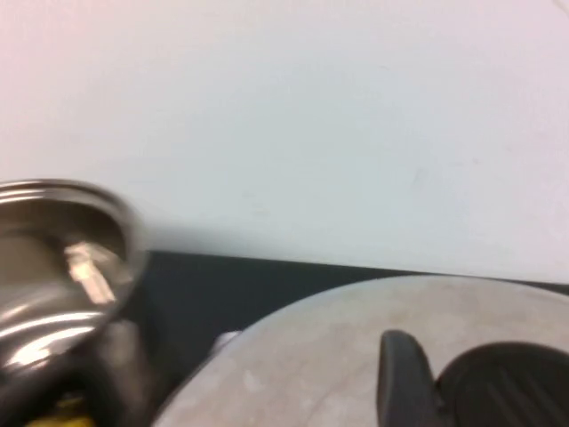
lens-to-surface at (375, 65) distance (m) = 0.402
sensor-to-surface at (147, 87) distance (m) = 0.470
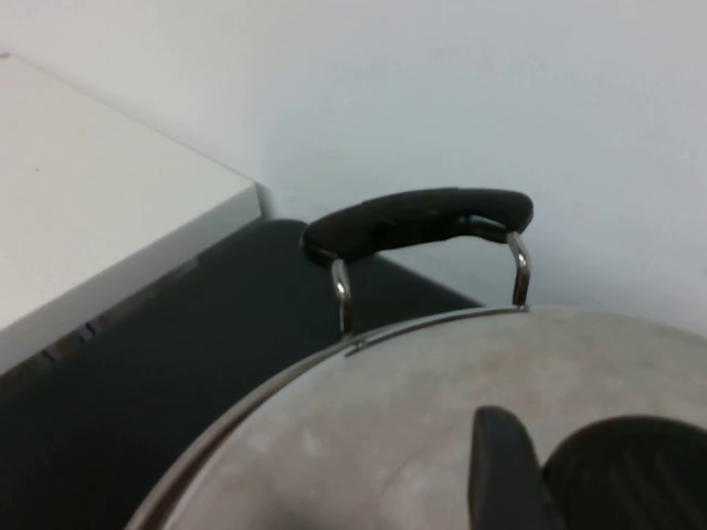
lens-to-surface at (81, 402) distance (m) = 0.366
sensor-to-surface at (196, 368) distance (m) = 0.381
